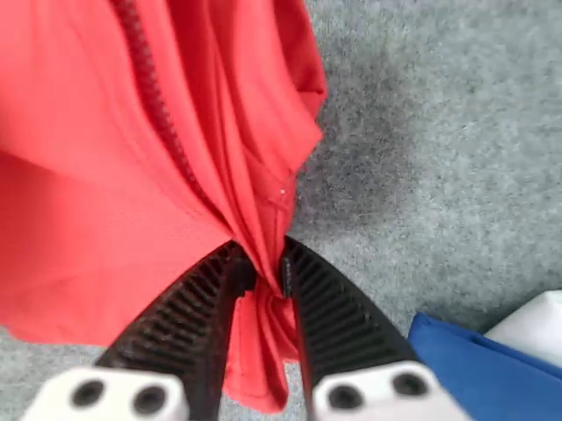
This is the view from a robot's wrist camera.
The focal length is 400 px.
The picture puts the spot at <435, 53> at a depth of 17.2 cm.
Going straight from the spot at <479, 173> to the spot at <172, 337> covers 15.7 cm.
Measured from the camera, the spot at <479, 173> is 18.5 cm away.
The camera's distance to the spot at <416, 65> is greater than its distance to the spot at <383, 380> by 9.8 cm.
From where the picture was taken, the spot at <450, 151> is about 18.2 cm away.
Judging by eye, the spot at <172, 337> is 8.9 cm from the camera.
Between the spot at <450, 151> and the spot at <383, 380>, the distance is 13.5 cm.
